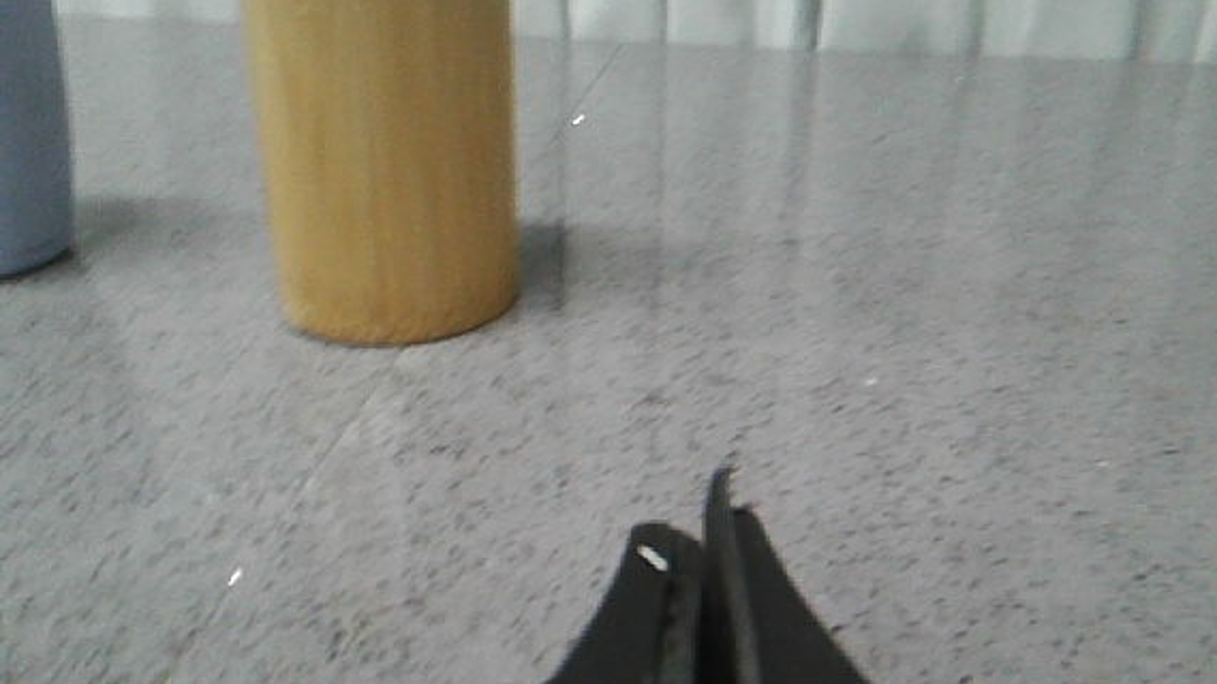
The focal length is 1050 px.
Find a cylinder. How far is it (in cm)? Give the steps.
Position in the image: (377, 110)
Edges: (254, 116), (513, 109)
Size in pixels = √((513 − 254)² + (116 − 109)²) = 259 px
Real size ≈ 7.7 cm
Depth = focal length × real size ÷ size in pixels = 1050 × 7.7 ÷ 259 = 31.2 cm
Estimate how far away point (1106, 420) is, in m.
0.31
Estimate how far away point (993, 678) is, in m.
0.22
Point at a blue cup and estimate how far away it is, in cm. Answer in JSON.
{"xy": [33, 105], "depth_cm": 36.2}
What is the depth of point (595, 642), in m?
0.09
